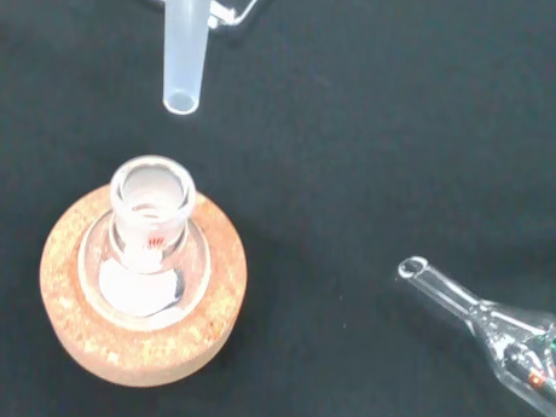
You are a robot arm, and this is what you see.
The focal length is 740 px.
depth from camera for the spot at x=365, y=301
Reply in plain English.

The depth is 32.1 centimeters.

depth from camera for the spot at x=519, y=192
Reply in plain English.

The depth is 35.9 centimeters.

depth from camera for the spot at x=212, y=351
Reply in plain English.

The depth is 28.3 centimeters.

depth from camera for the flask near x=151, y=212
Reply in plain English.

The depth is 22.7 centimeters.

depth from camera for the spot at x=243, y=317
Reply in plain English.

The depth is 30.8 centimeters.

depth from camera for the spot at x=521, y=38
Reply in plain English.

The depth is 40.1 centimeters.

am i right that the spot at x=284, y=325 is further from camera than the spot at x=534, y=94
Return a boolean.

false

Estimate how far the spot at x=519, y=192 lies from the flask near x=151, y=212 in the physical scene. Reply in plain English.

Approximately 20.3 centimeters.

